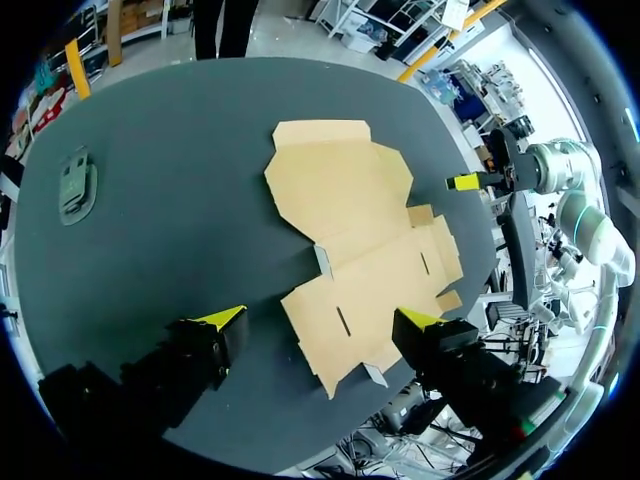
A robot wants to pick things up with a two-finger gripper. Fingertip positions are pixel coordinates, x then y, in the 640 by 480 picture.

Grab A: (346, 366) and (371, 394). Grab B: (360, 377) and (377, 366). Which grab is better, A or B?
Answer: B

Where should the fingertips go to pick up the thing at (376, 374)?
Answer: [[356, 356], [379, 386]]

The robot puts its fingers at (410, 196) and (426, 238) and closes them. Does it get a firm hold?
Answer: Yes

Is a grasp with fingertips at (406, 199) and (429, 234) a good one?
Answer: Yes

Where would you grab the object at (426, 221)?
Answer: [[409, 204], [426, 230]]

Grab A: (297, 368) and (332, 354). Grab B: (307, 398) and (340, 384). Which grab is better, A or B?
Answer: A

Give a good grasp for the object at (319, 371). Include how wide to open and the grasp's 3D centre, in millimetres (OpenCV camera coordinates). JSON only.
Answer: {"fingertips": [[282, 365], [335, 338]], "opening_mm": 72, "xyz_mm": [-13, 135, 216]}

